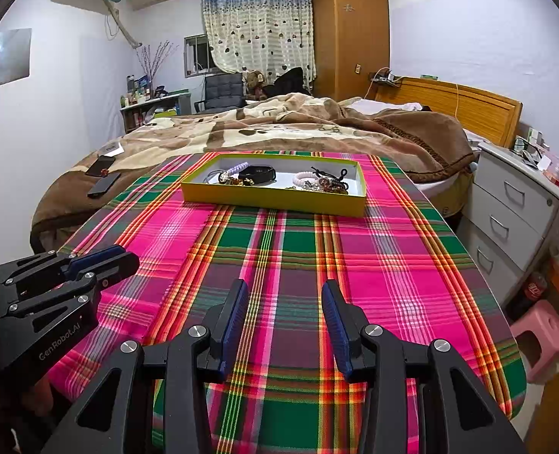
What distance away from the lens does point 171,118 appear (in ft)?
4.684

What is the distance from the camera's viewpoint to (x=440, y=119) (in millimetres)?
720

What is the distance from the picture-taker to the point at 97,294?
0.110 meters

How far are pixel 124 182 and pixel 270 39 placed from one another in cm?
253.5

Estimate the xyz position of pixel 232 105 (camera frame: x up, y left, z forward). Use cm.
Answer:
(130.9, 51.3, 226.3)

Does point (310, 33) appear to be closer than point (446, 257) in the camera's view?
No

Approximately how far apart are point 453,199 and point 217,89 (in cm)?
253.6

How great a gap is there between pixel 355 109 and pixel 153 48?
2468 millimetres

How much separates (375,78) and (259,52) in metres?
1.379

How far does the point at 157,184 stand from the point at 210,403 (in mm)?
421

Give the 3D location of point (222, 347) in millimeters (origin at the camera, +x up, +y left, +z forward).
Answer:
(-42, 20, 72)

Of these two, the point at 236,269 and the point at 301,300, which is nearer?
the point at 301,300

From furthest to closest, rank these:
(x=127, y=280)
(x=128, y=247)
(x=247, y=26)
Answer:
(x=247, y=26) > (x=128, y=247) > (x=127, y=280)

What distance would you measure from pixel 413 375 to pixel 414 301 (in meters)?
0.152

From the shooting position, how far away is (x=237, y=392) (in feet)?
0.429

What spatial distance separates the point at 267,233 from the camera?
0.946 ft

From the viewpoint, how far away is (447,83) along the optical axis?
99.2cm

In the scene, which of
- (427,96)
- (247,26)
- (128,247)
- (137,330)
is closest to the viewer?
(137,330)

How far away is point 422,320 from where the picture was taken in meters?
0.171

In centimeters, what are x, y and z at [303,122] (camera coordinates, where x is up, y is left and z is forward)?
(55.6, -12.7, 115.5)

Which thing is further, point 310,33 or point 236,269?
point 310,33

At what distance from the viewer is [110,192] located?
56.6cm

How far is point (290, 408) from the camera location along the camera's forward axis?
0.397ft
